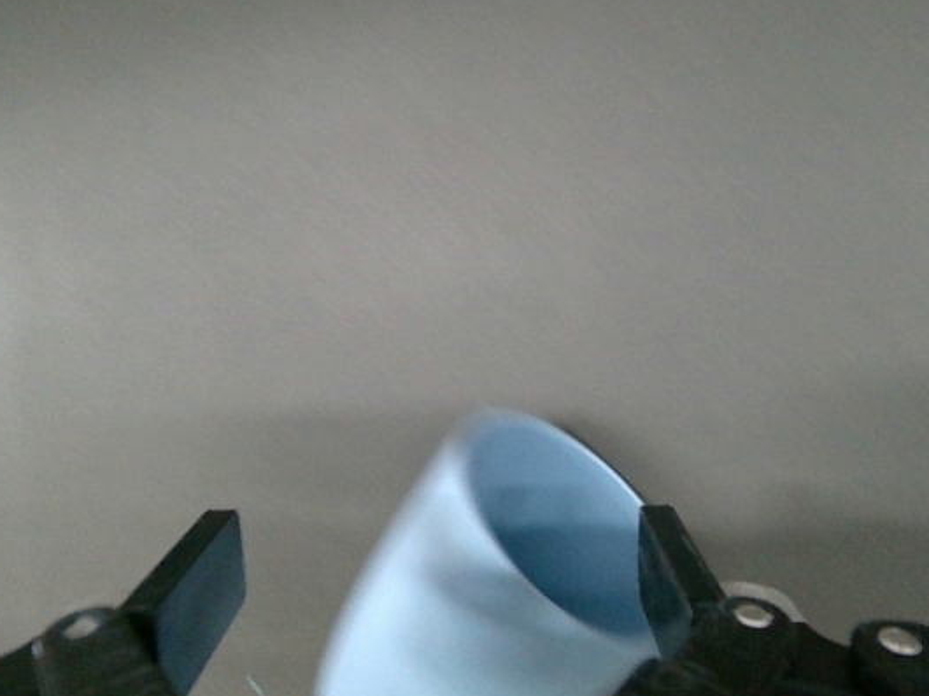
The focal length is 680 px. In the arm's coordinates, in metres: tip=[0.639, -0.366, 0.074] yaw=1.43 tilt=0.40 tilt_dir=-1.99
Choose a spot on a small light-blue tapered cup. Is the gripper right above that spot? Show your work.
Small light-blue tapered cup: pixel (498, 586)
Where the gripper would land: (473, 529)
Offset right in the picture ~ 0.008 m
Offset up in the picture ~ -0.013 m
Picture right, in the arm's axes = (cos(yaw), sin(yaw)) = (cos(1.43), sin(1.43)) = (0.140, 0.990)
Picture up, in the arm's axes = (-sin(yaw), cos(yaw)) = (-0.990, 0.140)
Move = offset right * picture right + offset up * picture up = 0.008 * (0.140, 0.990) + (-0.013) * (-0.990, 0.140) = (0.014, 0.006) m
New position = tip + move = (0.639, -0.366) + (0.014, 0.006) = (0.653, -0.360) m
Distance to move = sqrt(0.014**2 + 0.006**2) = 0.015 m
Lined up (within 0.02 m)? 0.015 < 0.02, so yes
